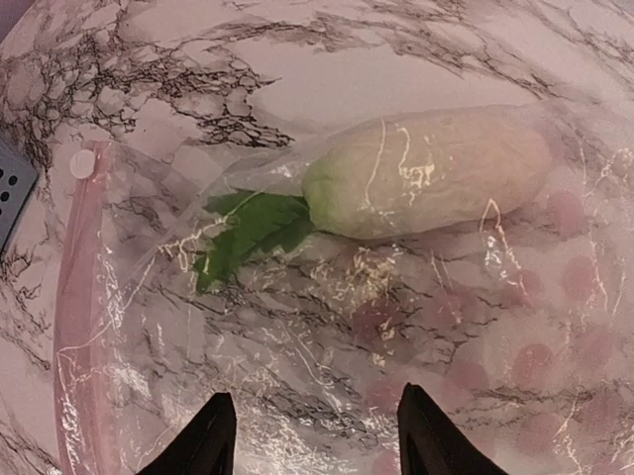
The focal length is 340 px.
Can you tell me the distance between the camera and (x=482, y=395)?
0.479 ft

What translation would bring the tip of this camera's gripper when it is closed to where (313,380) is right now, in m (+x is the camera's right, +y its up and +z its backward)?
(0.000, -0.021, -0.066)

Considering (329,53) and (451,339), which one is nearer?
(451,339)

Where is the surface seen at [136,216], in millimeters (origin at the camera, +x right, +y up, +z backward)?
(-109, 12, -196)

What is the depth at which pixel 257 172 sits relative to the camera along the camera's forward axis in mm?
191

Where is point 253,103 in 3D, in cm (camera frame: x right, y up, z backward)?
(-3.6, 8.3, -20.4)

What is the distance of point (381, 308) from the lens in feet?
0.540

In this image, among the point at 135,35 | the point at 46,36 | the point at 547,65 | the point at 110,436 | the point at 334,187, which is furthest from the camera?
the point at 46,36

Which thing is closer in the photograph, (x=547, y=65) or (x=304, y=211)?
(x=304, y=211)

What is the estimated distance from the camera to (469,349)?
0.502 feet

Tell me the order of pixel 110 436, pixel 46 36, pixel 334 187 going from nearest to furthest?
pixel 334 187, pixel 110 436, pixel 46 36

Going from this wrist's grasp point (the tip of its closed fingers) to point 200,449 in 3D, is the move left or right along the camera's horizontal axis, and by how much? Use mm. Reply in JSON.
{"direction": "left", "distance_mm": 26}

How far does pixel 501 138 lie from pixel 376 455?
0.534 feet

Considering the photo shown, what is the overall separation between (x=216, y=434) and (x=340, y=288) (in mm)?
106

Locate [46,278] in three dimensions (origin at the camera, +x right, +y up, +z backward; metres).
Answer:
(-0.192, -0.032, -0.196)

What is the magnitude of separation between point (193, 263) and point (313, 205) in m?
0.079

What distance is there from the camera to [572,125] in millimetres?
173

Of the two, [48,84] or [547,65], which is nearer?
[547,65]

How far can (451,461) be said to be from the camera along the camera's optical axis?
0.056 m

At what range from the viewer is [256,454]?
15.3 cm

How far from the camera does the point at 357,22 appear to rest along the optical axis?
21.1 cm

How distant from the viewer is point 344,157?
0.454 feet

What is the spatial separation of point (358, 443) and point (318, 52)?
0.774ft

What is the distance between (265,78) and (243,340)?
162mm

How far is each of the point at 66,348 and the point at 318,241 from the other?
183mm

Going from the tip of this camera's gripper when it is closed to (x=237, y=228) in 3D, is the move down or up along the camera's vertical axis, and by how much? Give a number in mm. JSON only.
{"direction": "up", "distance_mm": 54}

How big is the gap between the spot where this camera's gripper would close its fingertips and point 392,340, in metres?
0.077
